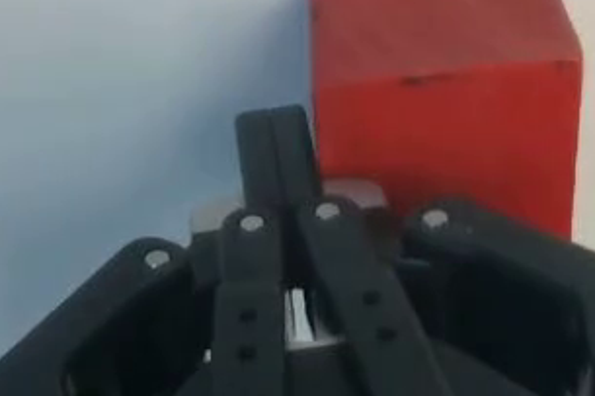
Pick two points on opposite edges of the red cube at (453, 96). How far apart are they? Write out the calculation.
True span ≈ 4.6 cm
Edge pixels: (315, 102), (580, 92)
Span in pixels = √((580 − 315)² + (102 − 92)²) = 265 px
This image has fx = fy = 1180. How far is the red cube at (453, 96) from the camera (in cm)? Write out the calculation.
Depth = focal length × true span ÷ span in pixels = 1180 × 4.6 ÷ 265 = 20.5 cm
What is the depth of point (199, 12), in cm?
27.9
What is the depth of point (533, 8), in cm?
23.1
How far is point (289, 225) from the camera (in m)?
0.200
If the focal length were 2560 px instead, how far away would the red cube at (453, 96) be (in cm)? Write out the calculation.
Depth = focal length × true span ÷ span in pixels = 2560 × 4.6 ÷ 265 = 44.4 cm
